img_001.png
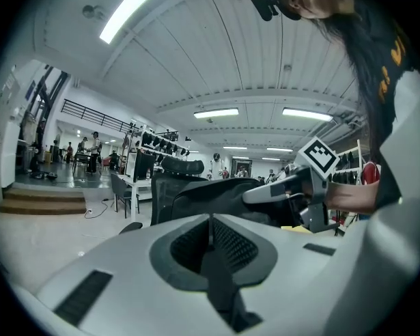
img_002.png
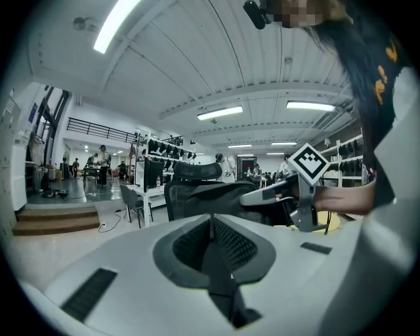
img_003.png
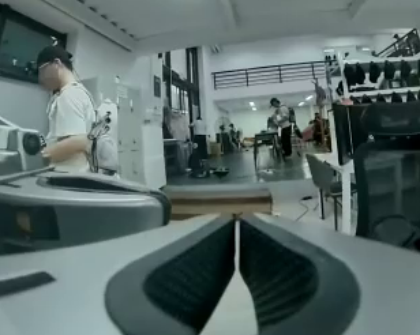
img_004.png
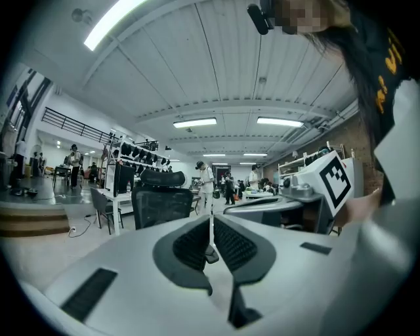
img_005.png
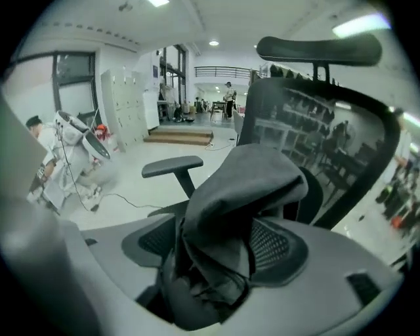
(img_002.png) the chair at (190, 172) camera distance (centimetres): 74
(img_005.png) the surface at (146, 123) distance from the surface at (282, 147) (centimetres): 302
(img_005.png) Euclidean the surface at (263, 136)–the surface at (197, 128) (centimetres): 261
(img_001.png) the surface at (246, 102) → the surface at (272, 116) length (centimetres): 98
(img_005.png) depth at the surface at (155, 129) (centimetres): 265
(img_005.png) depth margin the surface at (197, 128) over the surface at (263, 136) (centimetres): 237
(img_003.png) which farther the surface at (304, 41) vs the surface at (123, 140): surface at (304, 41)
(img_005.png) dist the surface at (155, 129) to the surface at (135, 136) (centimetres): 74
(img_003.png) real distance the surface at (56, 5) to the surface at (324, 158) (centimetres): 338
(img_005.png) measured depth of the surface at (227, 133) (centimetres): 270
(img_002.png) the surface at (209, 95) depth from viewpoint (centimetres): 204
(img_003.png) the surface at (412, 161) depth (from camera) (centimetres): 54
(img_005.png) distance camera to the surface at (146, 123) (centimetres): 231
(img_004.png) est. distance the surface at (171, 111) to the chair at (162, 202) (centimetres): 234
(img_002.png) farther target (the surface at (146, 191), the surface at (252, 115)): surface at (252, 115)
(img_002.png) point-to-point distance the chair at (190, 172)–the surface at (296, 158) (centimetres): 67
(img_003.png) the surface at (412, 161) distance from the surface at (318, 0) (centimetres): 284
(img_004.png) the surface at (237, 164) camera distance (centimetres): 533
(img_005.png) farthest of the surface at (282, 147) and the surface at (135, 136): surface at (135, 136)
